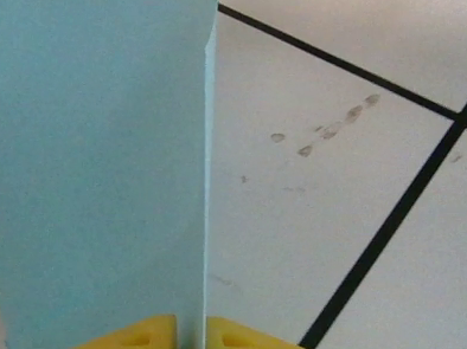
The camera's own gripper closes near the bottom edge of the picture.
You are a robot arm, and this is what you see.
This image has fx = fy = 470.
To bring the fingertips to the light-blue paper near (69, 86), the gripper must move 0.04 meters left, 0.02 meters up and 0.09 meters forward.
